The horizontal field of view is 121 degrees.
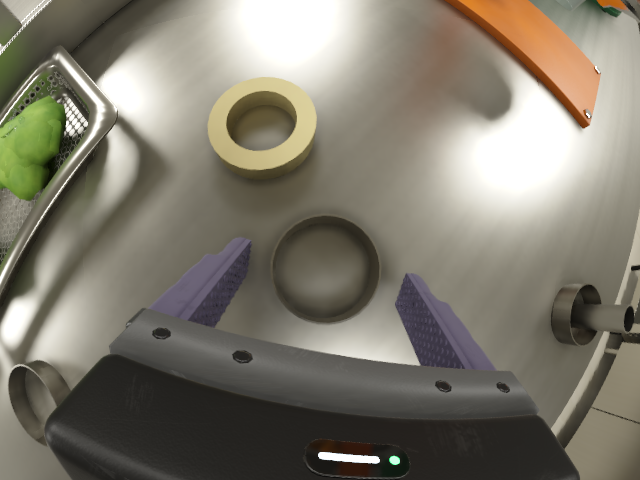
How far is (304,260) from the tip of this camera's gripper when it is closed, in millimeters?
31

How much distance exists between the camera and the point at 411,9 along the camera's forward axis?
0.846ft

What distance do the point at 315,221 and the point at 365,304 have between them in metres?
0.065

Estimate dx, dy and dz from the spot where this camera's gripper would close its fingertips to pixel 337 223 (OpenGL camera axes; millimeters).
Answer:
(8, 33, -25)

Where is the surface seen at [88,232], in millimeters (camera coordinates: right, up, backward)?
(-193, 6, -201)

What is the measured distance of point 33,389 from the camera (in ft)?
0.567

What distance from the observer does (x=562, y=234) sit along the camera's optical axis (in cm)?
23.3

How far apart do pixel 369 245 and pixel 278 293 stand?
0.068m

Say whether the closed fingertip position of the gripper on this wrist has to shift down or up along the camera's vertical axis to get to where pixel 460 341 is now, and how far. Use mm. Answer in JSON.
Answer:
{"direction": "down", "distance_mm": 20}

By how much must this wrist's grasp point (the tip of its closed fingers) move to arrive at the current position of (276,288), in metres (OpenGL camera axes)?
(-0.031, -0.009, -0.001)

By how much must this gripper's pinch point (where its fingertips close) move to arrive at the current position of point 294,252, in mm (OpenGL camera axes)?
(-22, 12, -27)

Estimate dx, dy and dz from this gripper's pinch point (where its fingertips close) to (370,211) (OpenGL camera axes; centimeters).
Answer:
(3.3, 4.2, -3.5)

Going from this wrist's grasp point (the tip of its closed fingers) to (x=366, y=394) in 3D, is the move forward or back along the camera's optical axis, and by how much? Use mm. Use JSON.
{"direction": "back", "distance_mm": 124}

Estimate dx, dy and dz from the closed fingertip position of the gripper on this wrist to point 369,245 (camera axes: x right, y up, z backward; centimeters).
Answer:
(2.9, 1.8, -1.5)

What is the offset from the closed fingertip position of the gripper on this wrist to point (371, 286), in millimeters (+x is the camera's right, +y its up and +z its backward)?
(31, -10, -17)

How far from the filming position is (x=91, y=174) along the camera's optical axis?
20.7cm

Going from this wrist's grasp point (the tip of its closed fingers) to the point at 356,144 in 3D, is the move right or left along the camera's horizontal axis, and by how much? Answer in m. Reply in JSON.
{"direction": "right", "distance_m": 0.025}

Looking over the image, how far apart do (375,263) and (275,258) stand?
0.218 ft

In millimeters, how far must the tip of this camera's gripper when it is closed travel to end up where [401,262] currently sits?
65

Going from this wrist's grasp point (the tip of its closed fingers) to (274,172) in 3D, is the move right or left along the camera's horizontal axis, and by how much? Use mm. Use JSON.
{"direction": "left", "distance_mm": 36}
